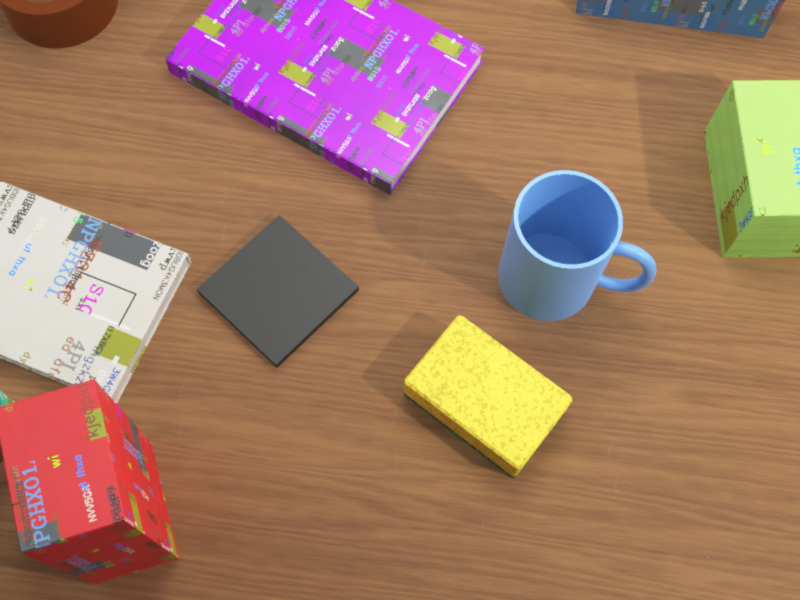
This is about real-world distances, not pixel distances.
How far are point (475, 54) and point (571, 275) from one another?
0.255 metres

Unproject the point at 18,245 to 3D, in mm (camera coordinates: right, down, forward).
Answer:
(-304, -43, 811)

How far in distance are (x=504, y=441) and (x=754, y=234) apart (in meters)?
0.259

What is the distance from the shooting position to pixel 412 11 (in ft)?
2.937

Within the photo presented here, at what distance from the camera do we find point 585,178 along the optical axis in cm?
74.1

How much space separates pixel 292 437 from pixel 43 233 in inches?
10.29

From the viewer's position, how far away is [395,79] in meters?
0.869

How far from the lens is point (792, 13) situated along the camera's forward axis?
927 mm

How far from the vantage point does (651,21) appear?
91.6cm

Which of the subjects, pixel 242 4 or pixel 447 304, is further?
pixel 242 4

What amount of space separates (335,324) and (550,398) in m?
0.180

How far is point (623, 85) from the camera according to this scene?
2.939ft

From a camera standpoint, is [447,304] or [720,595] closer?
[720,595]

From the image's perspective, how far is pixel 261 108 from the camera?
0.856 meters

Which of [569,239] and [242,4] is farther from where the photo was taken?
[242,4]

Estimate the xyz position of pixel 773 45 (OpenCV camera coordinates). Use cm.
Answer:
(33.6, -22.9, 91.4)

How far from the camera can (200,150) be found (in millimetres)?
865
